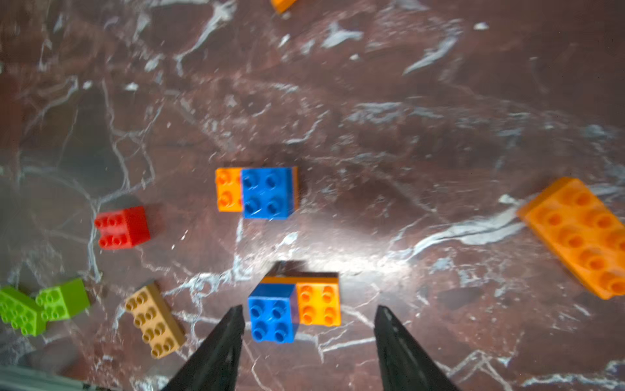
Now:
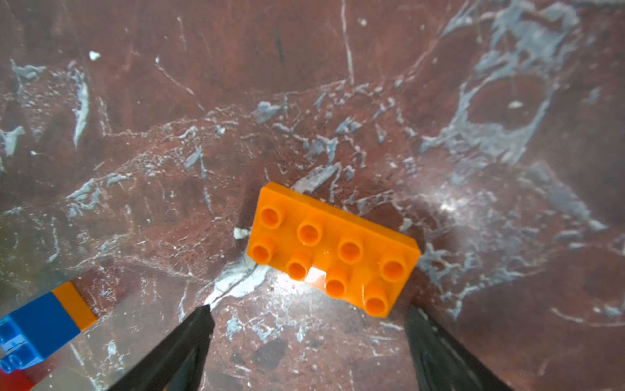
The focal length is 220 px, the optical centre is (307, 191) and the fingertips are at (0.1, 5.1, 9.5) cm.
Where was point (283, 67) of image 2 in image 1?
out of view
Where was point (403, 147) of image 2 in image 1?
out of view
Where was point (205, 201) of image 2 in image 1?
[495, 165]
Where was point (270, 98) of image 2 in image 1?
[603, 126]
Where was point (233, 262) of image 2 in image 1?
[483, 217]
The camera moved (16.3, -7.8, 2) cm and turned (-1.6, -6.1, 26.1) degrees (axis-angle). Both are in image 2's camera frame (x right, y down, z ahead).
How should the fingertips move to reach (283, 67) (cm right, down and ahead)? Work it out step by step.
Same point in image 1: out of view, so can't triangulate
Estimated depth ~ 8.3 cm
Right of the camera ~ -0.9 cm
Down from the camera ~ -4.4 cm
From the fingertips = (right, down, depth) - fingertips = (-0.9, -4.4, 8.3) - (0.1, 5.1, 9.5) = (-1.0, -9.5, -1.2) cm
Between the fingers? no
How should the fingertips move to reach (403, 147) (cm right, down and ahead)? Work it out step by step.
Same point in image 1: out of view, so can't triangulate
Estimated depth ~ 8.0 cm
Right of the camera = (x - centre x) * depth / focal length = (403 - 307) * 8.0 / 220 = 3.5 cm
Down from the camera = (y - centre y) * depth / focal length = (147 - 191) * 8.0 / 220 = -1.6 cm
From the fingertips = (right, down, depth) - fingertips = (3.5, -1.6, 8.0) - (0.1, 5.1, 9.5) = (3.4, -6.7, -1.5) cm
Between the fingers? no
